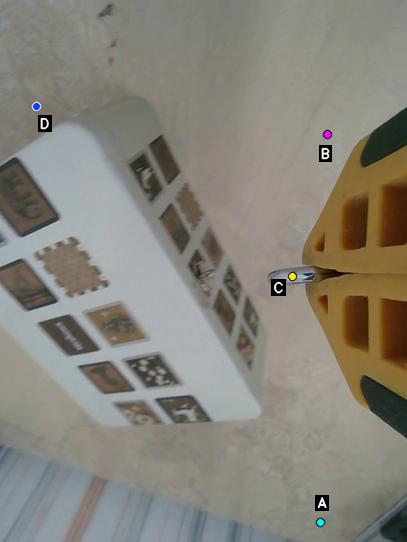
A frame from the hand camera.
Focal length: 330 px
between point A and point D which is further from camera point A
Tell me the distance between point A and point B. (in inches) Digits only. 23.9
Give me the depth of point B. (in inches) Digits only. 8.2
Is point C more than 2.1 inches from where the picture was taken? yes
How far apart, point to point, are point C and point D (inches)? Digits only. 9.8
